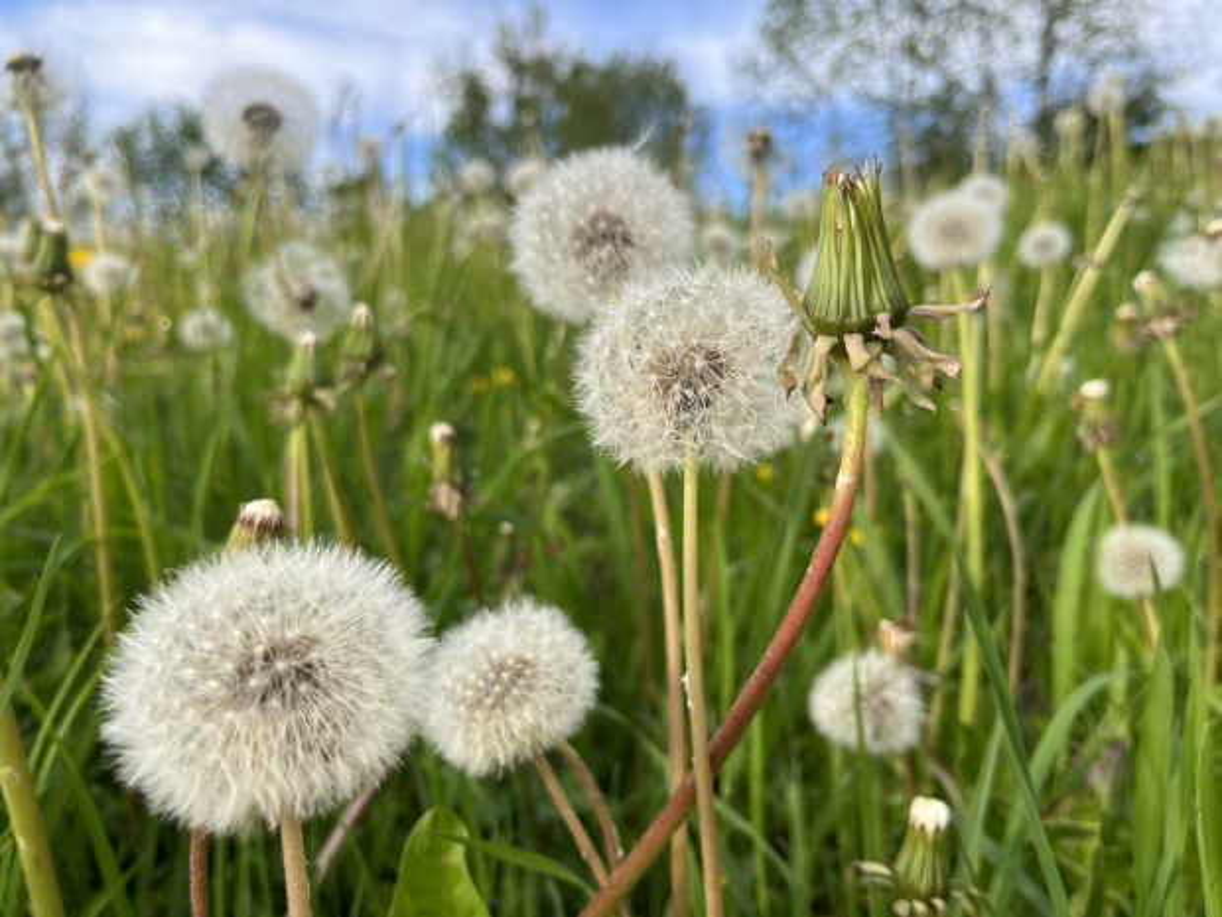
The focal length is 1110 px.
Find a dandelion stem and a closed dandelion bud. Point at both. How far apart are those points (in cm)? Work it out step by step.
Dandelion stem: pixel (696, 695), depth ~ 17.4 cm
Closed dandelion bud: pixel (860, 302), depth ~ 15.5 cm
Gap across the image ~ 6.3 cm
Depth gap = 17.4 - 15.5 = 1.9 cm
Straight-line distance = sqrt(gap across the image**2 + depth gap**2) = sqrt(6.3**2 + 1.9**2) = 6.6 cm
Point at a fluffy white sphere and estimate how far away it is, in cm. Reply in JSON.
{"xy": [265, 685], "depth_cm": 16.5}
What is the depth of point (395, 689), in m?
0.168
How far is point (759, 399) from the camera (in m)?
0.184
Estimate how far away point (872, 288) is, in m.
0.155
